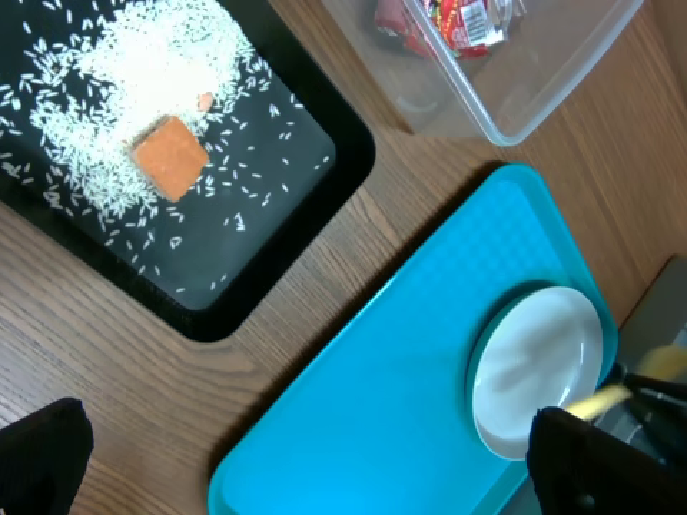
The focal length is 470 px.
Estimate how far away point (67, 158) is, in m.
0.282
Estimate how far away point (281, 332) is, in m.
0.367
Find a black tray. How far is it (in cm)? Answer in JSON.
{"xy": [205, 314], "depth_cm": 33.4}
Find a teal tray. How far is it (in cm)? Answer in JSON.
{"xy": [361, 445], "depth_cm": 41.8}
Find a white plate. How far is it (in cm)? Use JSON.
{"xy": [536, 359], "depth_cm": 48.7}
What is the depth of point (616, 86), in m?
0.471
